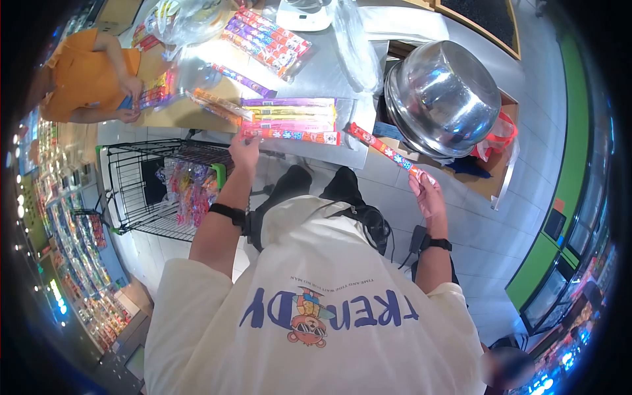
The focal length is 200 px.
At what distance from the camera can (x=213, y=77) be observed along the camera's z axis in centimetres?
51.8

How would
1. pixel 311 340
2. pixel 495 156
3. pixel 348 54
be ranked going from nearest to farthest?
pixel 311 340
pixel 348 54
pixel 495 156

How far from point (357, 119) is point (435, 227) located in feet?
1.16

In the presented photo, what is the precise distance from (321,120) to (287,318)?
47.1cm

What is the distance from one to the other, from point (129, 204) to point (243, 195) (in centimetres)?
98.5

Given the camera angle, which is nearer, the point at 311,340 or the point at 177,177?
the point at 311,340

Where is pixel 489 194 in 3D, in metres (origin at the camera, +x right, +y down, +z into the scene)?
(0.653, -0.021, 0.545)

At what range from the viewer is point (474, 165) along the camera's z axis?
66.9cm

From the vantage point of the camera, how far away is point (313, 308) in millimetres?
245

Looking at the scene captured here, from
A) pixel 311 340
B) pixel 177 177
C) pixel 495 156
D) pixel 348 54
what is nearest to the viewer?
pixel 311 340

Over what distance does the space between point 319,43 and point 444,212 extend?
581mm

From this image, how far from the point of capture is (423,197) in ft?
1.69

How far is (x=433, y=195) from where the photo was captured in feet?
1.57

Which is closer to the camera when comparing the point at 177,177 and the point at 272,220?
the point at 272,220

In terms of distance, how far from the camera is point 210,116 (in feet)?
1.90

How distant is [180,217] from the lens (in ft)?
2.89

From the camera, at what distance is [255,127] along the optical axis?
54.6 cm

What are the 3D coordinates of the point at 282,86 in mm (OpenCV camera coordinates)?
(-94, -328, 517)

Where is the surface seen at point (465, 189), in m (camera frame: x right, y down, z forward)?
(1.208, -0.082, 1.294)

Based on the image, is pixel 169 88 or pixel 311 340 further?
pixel 169 88

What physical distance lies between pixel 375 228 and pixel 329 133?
0.898ft

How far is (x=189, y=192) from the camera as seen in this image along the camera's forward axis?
2.685 feet

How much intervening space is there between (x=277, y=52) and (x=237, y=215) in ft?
1.44
